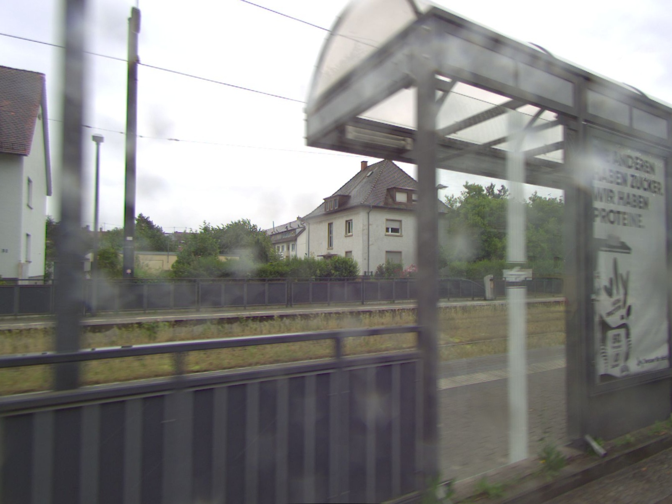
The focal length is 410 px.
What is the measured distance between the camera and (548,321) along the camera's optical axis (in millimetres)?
11596

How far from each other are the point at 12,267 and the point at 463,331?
2032 centimetres

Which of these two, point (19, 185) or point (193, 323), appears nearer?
point (193, 323)

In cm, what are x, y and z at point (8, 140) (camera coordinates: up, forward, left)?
(489, 1904, 1497)

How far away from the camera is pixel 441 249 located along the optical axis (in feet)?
119

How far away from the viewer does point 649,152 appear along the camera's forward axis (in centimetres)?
341

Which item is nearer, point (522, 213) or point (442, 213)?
point (522, 213)

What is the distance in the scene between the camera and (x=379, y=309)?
1248 centimetres

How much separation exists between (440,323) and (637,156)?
8013 mm

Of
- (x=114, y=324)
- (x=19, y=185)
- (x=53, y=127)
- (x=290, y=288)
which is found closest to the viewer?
(x=53, y=127)

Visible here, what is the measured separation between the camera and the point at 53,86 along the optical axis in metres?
1.48

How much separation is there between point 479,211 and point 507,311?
68.0 ft

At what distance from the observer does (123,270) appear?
1663 cm

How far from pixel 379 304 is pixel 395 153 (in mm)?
9235

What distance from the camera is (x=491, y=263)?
27776 millimetres

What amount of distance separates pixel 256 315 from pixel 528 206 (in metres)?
30.3

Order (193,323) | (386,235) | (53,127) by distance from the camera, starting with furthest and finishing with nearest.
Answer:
(386,235)
(193,323)
(53,127)

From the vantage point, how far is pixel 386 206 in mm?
37848

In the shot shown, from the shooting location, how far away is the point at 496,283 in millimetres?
18881

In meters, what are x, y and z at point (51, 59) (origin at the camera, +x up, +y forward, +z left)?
(0.66, 1.50, 1.02)

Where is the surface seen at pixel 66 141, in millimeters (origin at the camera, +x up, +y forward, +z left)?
(379, 1484, 963)

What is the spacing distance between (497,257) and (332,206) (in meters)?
17.6

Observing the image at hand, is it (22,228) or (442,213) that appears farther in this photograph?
(442,213)
